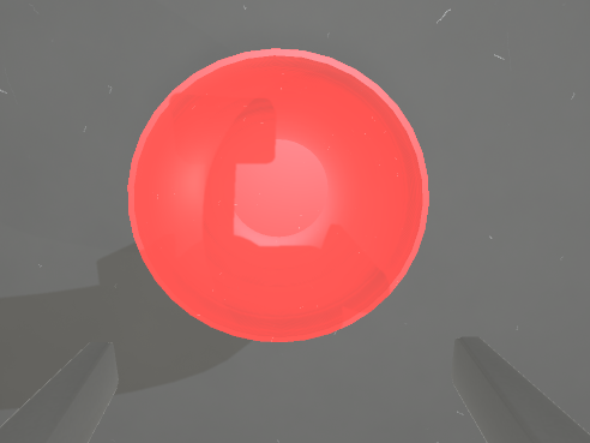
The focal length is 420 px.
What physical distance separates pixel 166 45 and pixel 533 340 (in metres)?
0.30

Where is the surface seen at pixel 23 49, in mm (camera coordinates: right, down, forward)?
(-155, -98, 231)

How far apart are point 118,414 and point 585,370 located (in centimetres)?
32.6

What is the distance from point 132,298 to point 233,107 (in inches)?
5.59

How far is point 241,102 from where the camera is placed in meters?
0.23

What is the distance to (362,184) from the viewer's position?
0.813ft

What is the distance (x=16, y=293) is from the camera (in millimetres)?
271

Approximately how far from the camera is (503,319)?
0.949 feet

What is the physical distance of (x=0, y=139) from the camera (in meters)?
0.24

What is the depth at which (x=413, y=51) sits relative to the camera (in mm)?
240

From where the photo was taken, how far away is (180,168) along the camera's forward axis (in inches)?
9.19

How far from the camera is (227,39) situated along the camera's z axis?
0.768 feet

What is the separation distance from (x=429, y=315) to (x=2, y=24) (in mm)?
312

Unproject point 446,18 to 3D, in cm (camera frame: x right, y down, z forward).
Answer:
(8.5, -11.4, 23.6)
